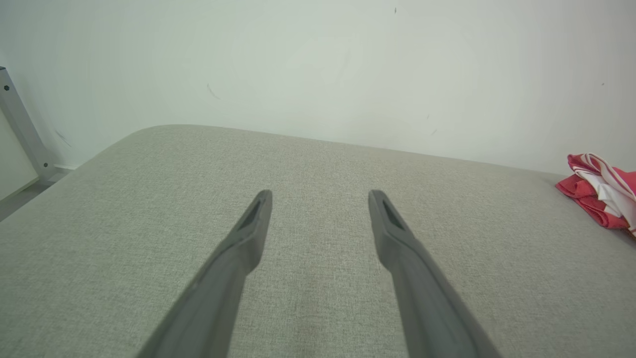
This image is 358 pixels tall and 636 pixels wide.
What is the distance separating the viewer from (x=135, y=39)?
1.707ft

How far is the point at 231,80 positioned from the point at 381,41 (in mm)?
348

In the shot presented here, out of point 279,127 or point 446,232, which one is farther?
point 279,127

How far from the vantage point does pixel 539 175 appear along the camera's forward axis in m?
0.465

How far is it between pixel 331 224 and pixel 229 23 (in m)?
0.488

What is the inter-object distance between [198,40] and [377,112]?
43.7cm

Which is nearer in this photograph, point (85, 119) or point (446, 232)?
point (446, 232)

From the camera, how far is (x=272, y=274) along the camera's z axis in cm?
20.4

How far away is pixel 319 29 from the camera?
506 mm

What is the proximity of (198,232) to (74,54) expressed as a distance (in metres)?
0.638

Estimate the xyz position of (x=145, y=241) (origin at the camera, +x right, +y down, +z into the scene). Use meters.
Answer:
(-0.156, 0.064, 0.219)

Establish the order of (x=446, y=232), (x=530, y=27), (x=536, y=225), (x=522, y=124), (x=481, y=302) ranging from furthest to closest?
1. (x=522, y=124)
2. (x=530, y=27)
3. (x=536, y=225)
4. (x=446, y=232)
5. (x=481, y=302)

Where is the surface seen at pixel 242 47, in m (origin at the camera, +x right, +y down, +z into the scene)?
(-0.161, -0.273, 0.527)

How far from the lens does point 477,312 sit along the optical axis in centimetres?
19.8

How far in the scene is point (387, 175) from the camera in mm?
355

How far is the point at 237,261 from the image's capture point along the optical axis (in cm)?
7.4

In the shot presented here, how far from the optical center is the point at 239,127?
2.020 feet
